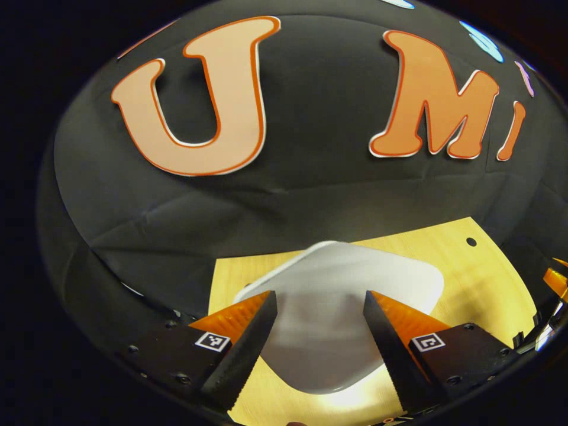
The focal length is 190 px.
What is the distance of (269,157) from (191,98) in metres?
0.191

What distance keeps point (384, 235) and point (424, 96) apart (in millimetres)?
554

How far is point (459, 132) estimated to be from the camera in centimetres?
25.3

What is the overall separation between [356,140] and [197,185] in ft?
1.073

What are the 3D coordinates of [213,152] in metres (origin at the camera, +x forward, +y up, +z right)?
(0.306, 0.119, -0.128)

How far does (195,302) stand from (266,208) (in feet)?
2.265

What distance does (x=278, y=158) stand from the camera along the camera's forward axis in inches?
12.99

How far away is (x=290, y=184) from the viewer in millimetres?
383

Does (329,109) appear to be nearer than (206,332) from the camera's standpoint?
No

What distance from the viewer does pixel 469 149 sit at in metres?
0.285

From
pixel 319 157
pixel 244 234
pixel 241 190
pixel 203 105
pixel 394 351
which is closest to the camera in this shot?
pixel 394 351

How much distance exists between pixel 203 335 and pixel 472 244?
36.62 inches

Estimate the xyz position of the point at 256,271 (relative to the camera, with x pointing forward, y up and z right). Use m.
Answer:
(0.633, -0.231, -0.102)

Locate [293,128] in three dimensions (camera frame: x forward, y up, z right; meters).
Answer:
(0.282, 0.157, 0.010)

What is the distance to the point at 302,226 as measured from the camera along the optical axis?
0.509 m

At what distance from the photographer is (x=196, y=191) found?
1.259 feet

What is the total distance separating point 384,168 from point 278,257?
1.590ft

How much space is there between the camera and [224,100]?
0.756 feet

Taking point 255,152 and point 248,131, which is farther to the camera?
point 255,152

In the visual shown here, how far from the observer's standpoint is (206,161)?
320 millimetres

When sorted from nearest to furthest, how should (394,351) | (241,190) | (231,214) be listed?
(394,351)
(241,190)
(231,214)

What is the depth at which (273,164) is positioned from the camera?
340mm
